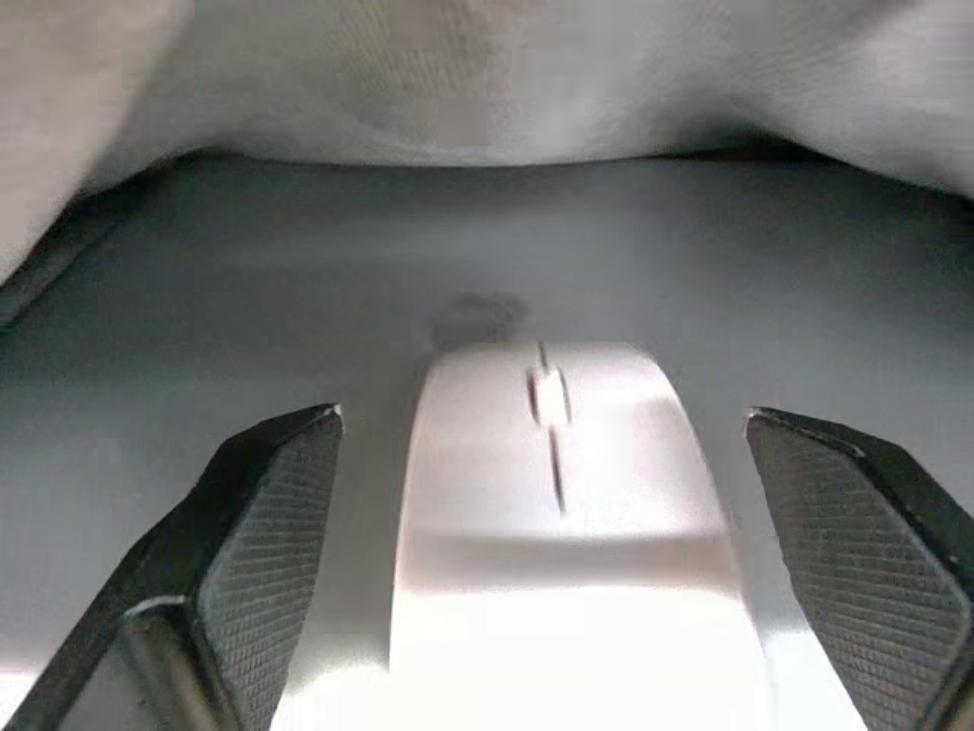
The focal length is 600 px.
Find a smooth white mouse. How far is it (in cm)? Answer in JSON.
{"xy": [569, 597], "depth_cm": 8.6}
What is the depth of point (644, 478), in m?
0.101
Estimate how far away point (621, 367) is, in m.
0.124
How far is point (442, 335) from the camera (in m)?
0.172
